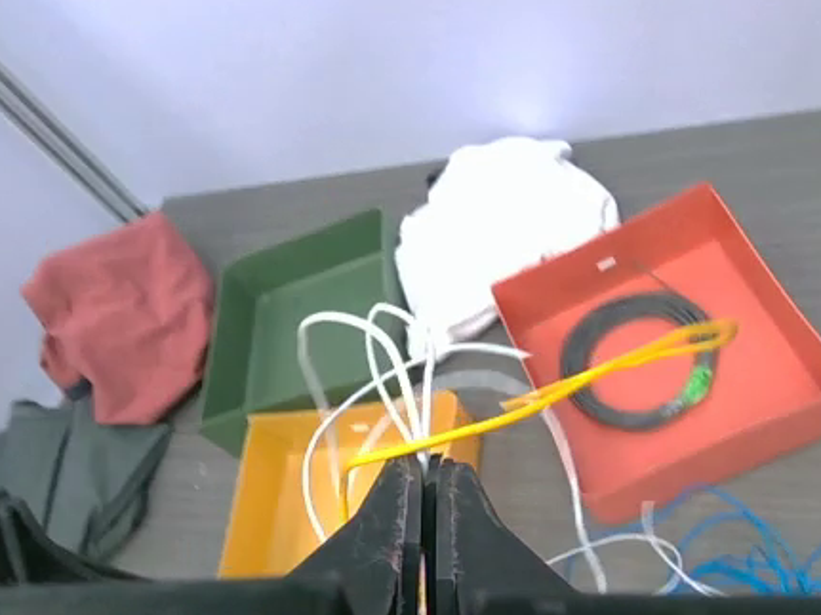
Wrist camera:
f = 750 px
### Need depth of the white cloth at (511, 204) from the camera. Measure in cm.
62.1 centimeters

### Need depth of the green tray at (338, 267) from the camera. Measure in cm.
75.0 centimeters

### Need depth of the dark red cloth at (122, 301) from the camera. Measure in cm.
72.4 centimeters

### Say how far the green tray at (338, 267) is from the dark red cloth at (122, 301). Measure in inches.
8.3 inches

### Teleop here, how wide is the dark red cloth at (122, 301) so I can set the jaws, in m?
0.178 meters

